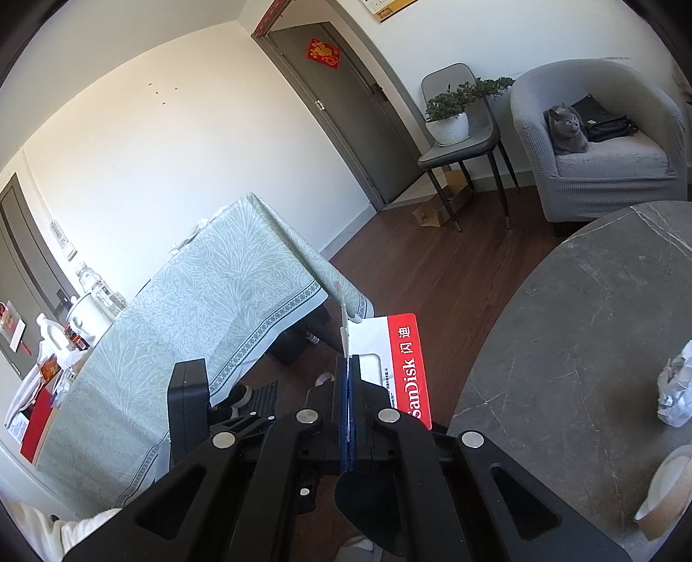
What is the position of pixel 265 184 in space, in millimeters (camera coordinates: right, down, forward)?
(-581, -701, 1807)

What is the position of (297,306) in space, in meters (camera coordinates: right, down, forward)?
(-0.104, 0.055, 0.573)

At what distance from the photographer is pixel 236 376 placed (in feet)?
1.691

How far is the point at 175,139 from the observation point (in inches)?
53.97

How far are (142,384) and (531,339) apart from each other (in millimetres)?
636

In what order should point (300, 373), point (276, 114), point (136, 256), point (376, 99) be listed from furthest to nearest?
point (376, 99) > point (276, 114) > point (136, 256) > point (300, 373)

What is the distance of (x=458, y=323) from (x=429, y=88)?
129.6 cm

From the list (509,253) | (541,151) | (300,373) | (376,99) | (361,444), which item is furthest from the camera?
(376,99)

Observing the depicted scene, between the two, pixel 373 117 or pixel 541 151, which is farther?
pixel 373 117

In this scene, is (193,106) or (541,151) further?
(193,106)

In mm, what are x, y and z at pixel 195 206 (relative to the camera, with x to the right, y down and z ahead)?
(-990, -499, 1530)

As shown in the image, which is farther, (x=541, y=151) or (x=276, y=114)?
(x=276, y=114)

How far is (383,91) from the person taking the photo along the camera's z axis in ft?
7.424

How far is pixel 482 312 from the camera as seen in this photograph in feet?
2.816

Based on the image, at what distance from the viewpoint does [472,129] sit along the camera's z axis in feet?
3.809

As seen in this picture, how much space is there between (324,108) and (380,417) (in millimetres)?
2450

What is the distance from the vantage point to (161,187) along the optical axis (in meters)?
1.370

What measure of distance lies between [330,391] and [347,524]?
0.736m

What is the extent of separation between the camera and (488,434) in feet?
0.435

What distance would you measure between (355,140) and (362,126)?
0.577 ft

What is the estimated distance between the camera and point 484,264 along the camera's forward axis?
1.037 meters

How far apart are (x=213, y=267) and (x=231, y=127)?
1.648m

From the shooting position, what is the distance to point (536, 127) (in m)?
0.593
